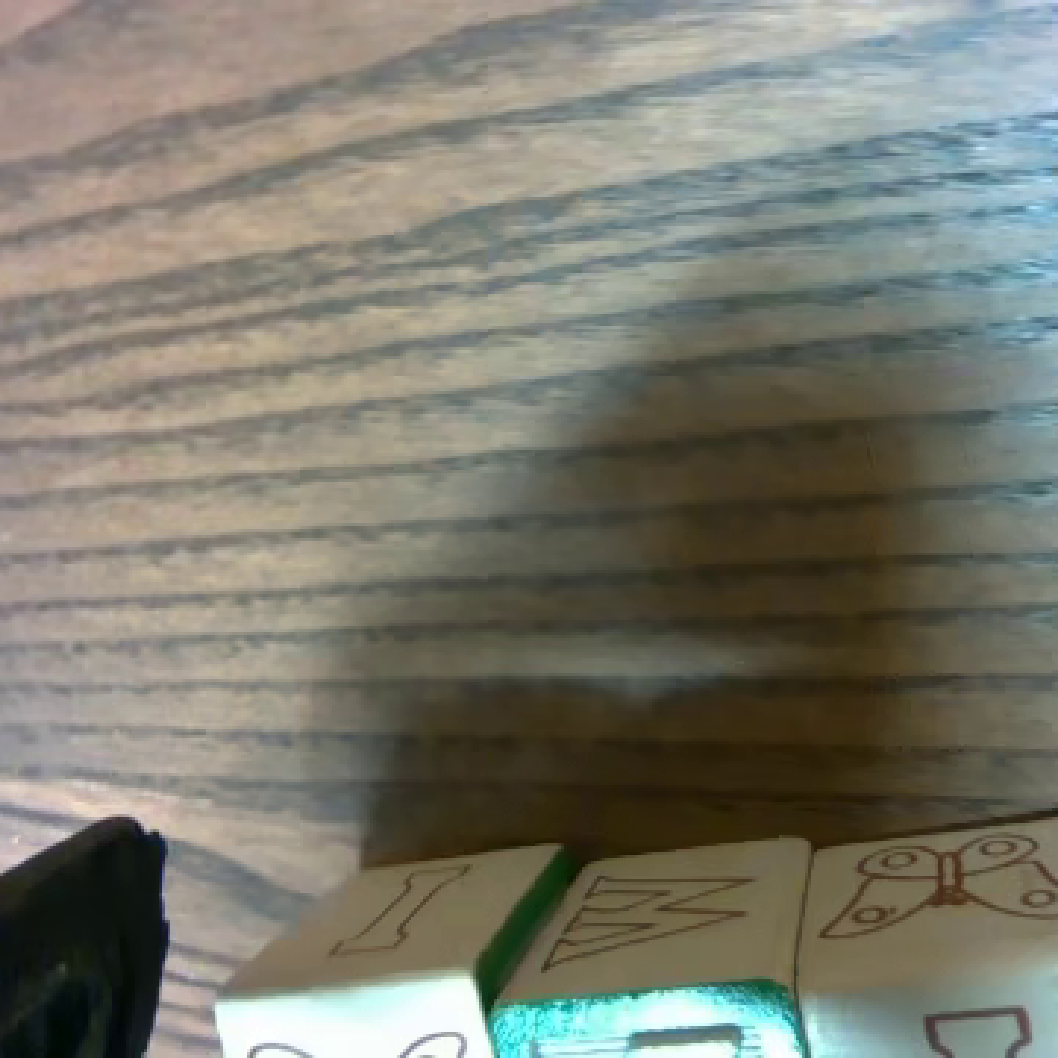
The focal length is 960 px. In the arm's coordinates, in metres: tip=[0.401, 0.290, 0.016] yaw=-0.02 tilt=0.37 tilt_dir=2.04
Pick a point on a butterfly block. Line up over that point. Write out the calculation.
Butterfly block: pixel (974, 941)
Where the gripper would land: (665, 874)
Error right in the image ≈ 0.029 m
Error up in the image ≈ 0.002 m
Image right, in the arm's axes = (cos(yaw), sin(yaw)) = (cos(-0.02), sin(-0.02)) = (1.000, -0.020)
Image up, in the arm's axes = (-sin(yaw), cos(yaw)) = (0.020, 1.000)
Move = error right × image right + error up × image up = 0.029 × (1.000, -0.020) + 0.002 × (0.020, 1.000) = (0.029, 0.001) m
Target = tip + move = (0.401, 0.290) + (0.029, 0.001) = (0.430, 0.291) m
Length of the move = √(0.029² + 0.001²) = 0.029 m
Lined up before the move (within 0.02 m)? 0.029 ≥ 0.02, so no
